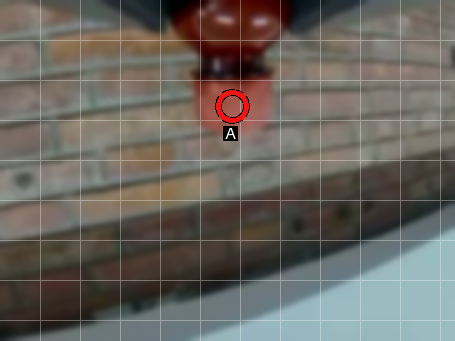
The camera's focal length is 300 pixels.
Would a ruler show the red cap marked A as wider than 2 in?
No
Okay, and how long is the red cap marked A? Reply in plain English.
It measures roughly 1.1 in.
